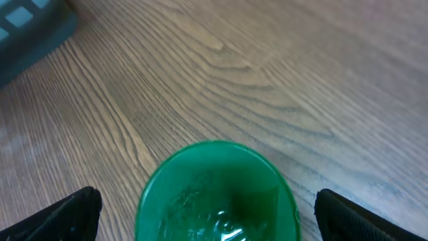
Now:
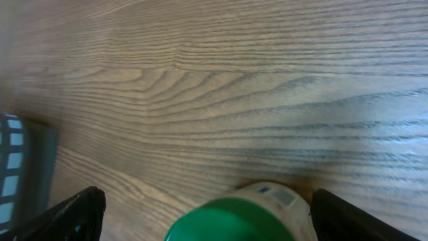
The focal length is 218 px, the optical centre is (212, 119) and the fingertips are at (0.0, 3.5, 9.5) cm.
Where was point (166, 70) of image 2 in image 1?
[250, 67]
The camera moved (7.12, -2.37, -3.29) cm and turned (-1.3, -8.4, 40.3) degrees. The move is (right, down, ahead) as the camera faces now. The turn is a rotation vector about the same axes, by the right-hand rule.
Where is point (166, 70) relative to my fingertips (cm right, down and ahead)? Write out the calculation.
Same point in image 1: (250, 67)
Lens distortion: small
Without the rotation = (250, 67) rotated by (1.3, 8.4, -40.3) degrees = (235, 37)
Shift in x = 235 − 166 = 69 px
Pixels from centre = 235 − 212 = 23 px
Depth = (focal length × move right − pixels from centre × move ahead) ÷ shift = (218 × 7.12 − 23 × (-3.29)) ÷ 69 = (1552.16 − (-75.67)) ÷ 69 = 1627.83 ÷ 69 = 23.6 cm
Right of the camera = (x − centre x) × depth ÷ focal length = (166 − 212) × 23.6 ÷ 218 = -5.0 cm
Down from the camera = (y − centre y) × depth ÷ focal length = (70 − 119) × 23.6 ÷ 218 = -5.3 cm
Offset = (right, down, depth) − fingertips = (-5.0, -5.3, 23.6) − (0.0, 3.5, 9.5) = (-5.0, -8.8, 14.1) cm
Between the fingers? no
